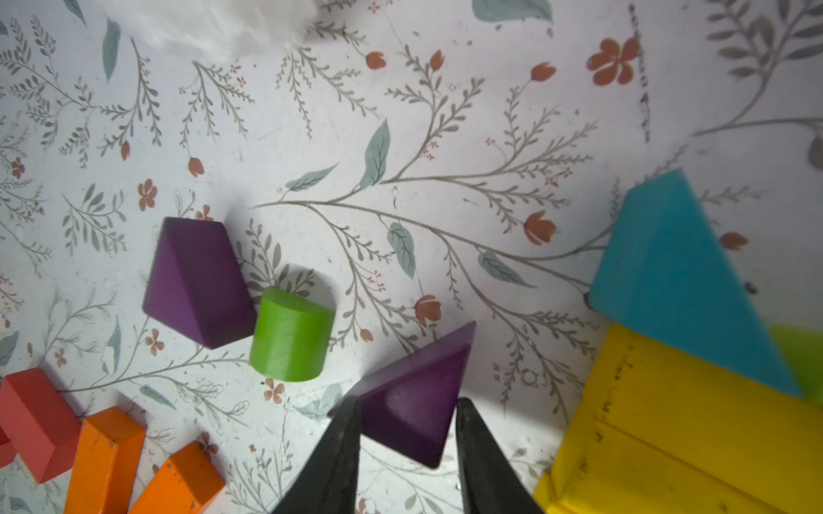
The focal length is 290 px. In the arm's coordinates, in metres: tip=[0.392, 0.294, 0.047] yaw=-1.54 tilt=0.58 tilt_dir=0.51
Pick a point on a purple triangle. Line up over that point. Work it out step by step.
Purple triangle: pixel (415, 400)
Spot straight below the gripper: (411, 413)
Offset right in the image ≈ 0.001 m
Offset up in the image ≈ 0.004 m
Image right, in the arm's axes = (cos(yaw), sin(yaw)) = (cos(-1.54), sin(-1.54)) = (0.031, -1.000)
Image up, in the arm's axes = (-sin(yaw), cos(yaw)) = (1.000, 0.031)
Move = offset right × image right + offset up × image up = 0.001 × (0.031, -1.000) + 0.004 × (1.000, 0.031) = (0.004, -0.001) m
New position = tip + move = (0.392, 0.294) + (0.004, -0.001) = (0.396, 0.293) m
Length of the move = √(0.004² + (-0.001)²) = 0.004 m
Lined up before the move (within 0.02 m)? 0.004 < 0.02, so yes
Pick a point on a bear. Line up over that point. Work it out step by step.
Bear: pixel (214, 21)
Spot straight below the gripper: (411, 413)
Offset right in the image ≈ -0.055 m
Offset up in the image ≈ 0.117 m
Image right, in the arm's axes = (cos(yaw), sin(yaw)) = (cos(-1.54), sin(-1.54)) = (0.031, -1.000)
Image up, in the arm's axes = (-sin(yaw), cos(yaw)) = (1.000, 0.031)
Move = offset right × image right + offset up × image up = -0.055 × (0.031, -1.000) + 0.117 × (1.000, 0.031) = (0.115, 0.059) m
New position = tip + move = (0.392, 0.294) + (0.115, 0.059) = (0.507, 0.353) m
Length of the move = √(0.115² + 0.059²) = 0.129 m
Lined up before the move (within 0.02 m)? 0.129 ≥ 0.02, so no
